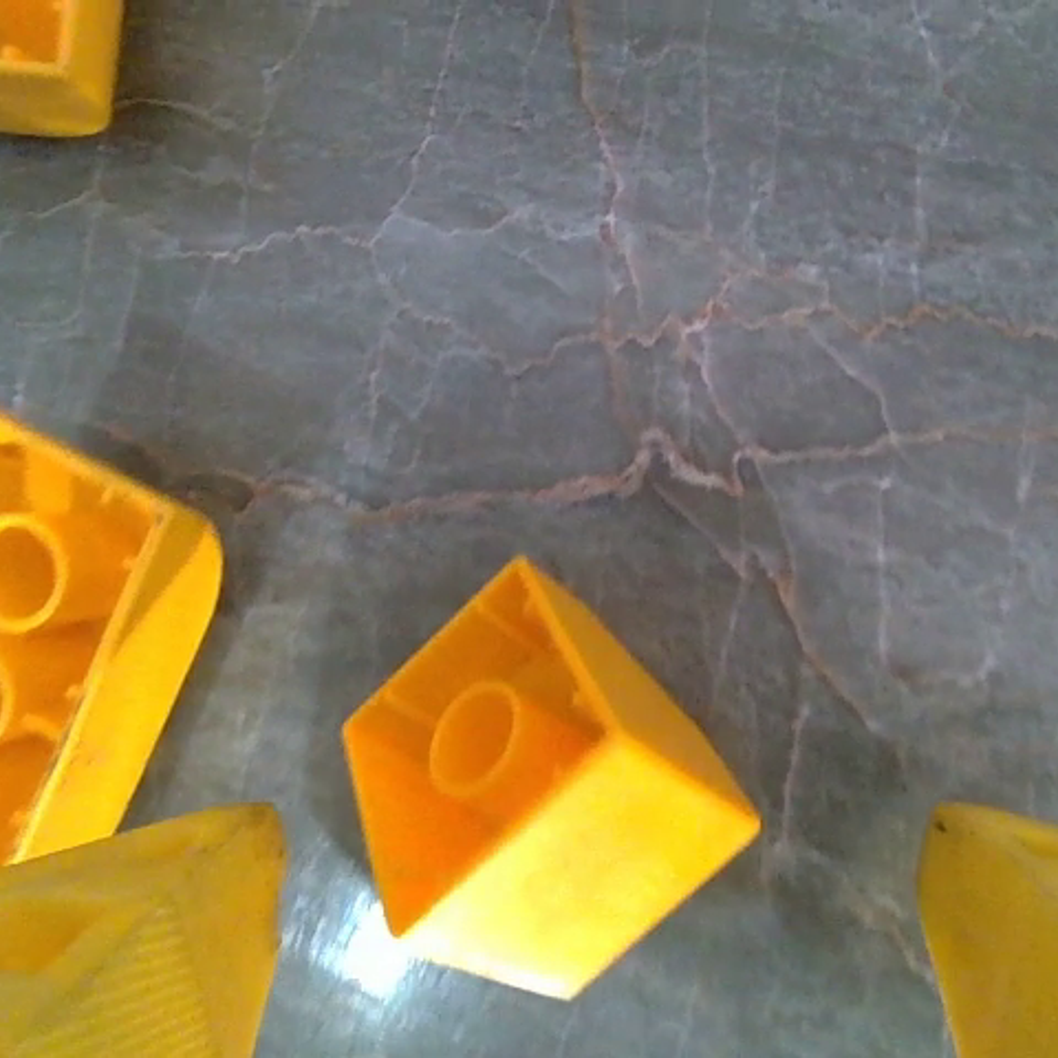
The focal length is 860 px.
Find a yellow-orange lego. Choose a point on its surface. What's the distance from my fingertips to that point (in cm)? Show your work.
Where the fingertips would meet: at (603, 845), depth ≈ 9.3 cm
Yellow-orange lego: at (543, 799), depth ≈ 8.2 cm
Ahead = object depth - fingertip depth = 8.2 - 9.3 = -1.1 cm
Right of the fingertips ≈ -0.6 cm
Down from the fingertips ≈ -0.9 cm
Total distance = √(ahead² + right² + down²) = √((-1.1)² + (-0.6)² + (-0.9)²) = 1.5 cm
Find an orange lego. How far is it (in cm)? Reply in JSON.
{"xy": [49, 585], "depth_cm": 10.0}
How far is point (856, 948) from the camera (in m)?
0.108
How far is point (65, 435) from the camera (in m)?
0.119
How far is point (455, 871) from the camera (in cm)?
8.5
